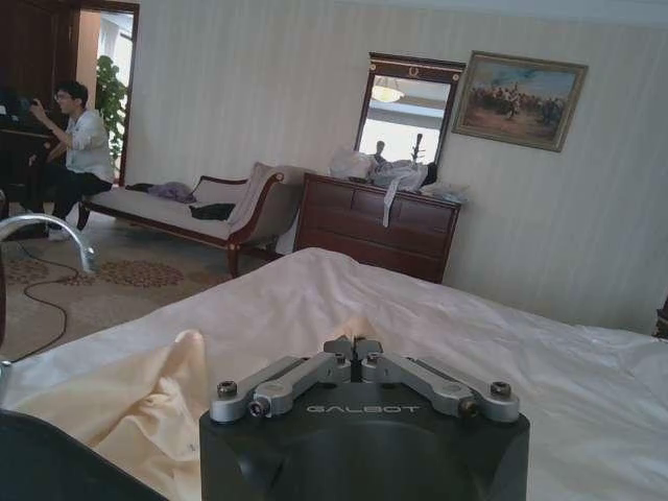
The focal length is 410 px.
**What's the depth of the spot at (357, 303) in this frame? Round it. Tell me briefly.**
About 1.1 m.

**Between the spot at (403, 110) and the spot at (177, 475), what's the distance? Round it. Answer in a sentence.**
I get 3.3 m.

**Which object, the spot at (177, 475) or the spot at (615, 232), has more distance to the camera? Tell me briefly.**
Looks like the spot at (615, 232).

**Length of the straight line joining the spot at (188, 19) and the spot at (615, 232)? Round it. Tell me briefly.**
4.0 m or so.

